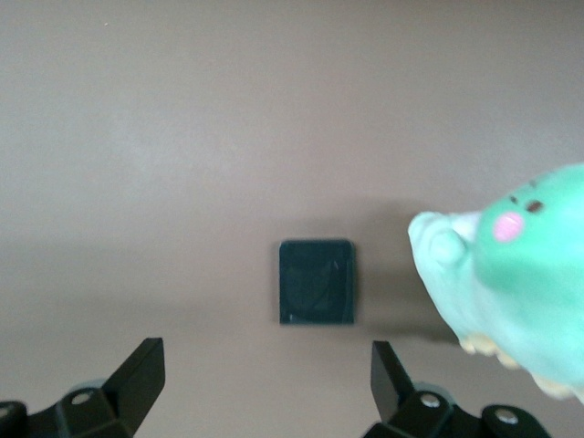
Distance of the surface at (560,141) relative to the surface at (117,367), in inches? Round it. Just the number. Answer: 20
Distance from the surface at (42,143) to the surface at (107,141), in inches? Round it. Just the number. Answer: 3
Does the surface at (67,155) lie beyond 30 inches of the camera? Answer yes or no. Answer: No
